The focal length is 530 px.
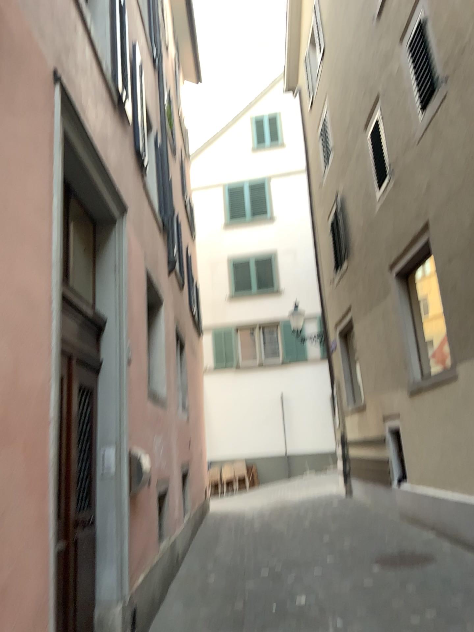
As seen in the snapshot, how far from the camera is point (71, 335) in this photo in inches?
131

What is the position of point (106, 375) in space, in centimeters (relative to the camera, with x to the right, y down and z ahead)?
(-98, 45, 393)

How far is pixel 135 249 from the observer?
4.91 meters

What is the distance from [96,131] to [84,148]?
32 cm

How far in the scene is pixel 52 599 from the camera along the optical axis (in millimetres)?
2297

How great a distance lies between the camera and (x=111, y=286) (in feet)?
14.0

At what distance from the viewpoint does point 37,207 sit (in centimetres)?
249

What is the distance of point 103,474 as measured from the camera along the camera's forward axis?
144 inches

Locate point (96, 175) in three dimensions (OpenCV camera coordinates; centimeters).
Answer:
(-99, -98, 372)

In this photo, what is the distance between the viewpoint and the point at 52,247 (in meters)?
2.62

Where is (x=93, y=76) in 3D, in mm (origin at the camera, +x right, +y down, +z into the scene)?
(-1040, -1715, 3822)

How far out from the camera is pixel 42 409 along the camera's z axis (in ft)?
7.63

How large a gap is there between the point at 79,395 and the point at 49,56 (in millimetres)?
2044

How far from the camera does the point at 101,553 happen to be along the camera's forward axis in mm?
3479

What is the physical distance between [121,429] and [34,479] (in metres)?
1.72
